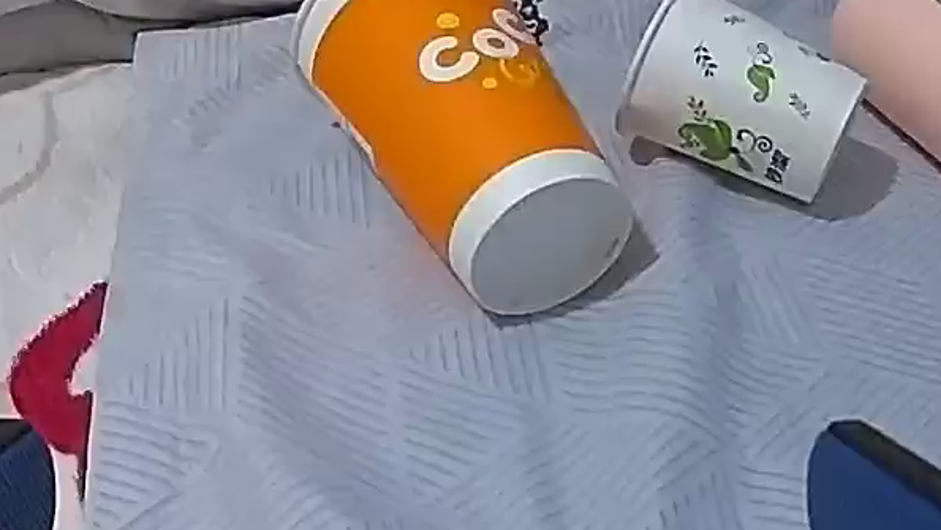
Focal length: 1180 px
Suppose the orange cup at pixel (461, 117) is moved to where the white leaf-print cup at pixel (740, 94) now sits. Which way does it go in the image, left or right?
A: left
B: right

B

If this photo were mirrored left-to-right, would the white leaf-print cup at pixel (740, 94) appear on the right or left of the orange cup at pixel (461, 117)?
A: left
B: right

A

